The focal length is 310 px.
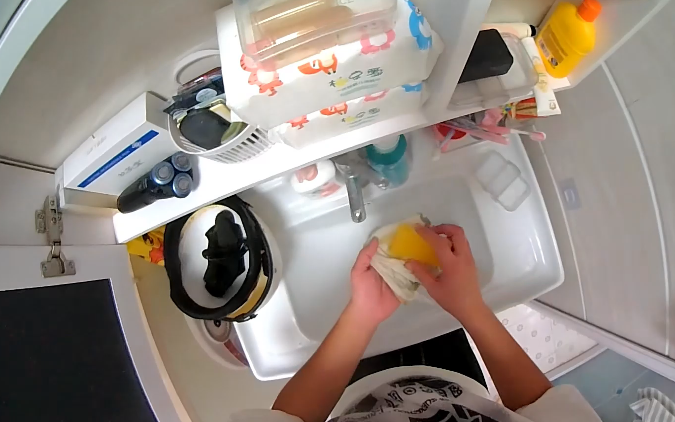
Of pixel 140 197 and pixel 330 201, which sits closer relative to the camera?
pixel 140 197

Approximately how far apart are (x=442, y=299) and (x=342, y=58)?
1.217ft

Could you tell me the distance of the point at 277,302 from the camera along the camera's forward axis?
71.0 centimetres

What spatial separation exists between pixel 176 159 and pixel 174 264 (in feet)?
0.975

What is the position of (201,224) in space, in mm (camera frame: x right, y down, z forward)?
(-290, 28, 605)

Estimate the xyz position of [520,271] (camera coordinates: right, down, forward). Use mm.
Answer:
(433, 146, 621)

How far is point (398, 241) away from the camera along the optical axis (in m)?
0.467

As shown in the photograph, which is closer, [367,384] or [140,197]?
[140,197]

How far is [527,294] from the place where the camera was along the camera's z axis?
2.011 feet

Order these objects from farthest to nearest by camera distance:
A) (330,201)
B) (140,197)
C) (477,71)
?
1. (330,201)
2. (140,197)
3. (477,71)

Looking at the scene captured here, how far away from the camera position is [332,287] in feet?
2.445

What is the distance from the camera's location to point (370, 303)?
0.460m

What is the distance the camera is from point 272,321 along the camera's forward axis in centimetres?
71.2

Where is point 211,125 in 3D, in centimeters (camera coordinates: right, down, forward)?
(-14.1, -9.4, 30.9)

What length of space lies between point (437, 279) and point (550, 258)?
381 mm

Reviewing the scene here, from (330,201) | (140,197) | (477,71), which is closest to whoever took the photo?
(477,71)

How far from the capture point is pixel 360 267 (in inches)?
18.56

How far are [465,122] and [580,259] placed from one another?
1.336ft

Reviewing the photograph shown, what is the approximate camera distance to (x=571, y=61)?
0.257m

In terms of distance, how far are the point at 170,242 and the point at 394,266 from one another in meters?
0.429

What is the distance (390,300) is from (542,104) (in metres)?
0.371

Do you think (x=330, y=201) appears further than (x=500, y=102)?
Yes

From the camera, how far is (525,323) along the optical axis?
1.314m
